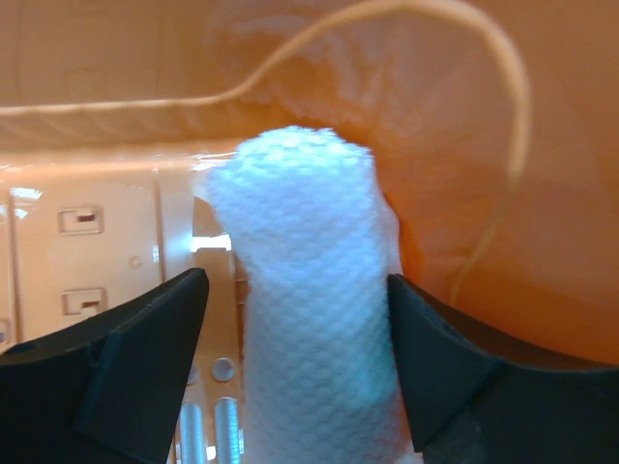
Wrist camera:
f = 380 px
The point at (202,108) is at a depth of 13.9 cm.
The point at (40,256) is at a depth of 16.3 cm.
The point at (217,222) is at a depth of 16.8 cm.
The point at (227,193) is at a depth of 13.3 cm.
